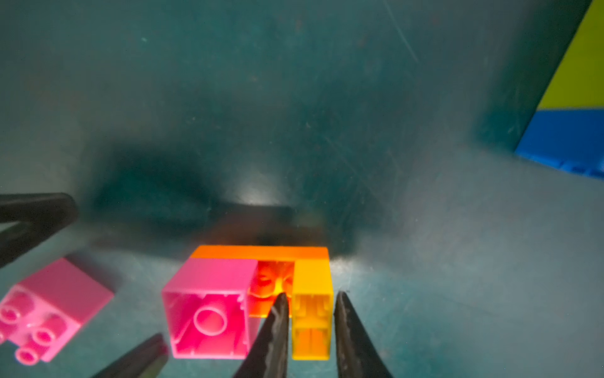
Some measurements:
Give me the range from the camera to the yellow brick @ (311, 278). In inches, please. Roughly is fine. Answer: 3
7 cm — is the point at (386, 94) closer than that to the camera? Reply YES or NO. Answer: NO
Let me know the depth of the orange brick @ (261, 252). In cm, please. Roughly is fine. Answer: 10
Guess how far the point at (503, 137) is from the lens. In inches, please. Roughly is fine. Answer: 4
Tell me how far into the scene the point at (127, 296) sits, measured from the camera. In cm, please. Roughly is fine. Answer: 12
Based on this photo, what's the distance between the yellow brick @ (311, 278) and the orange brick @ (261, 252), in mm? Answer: 28
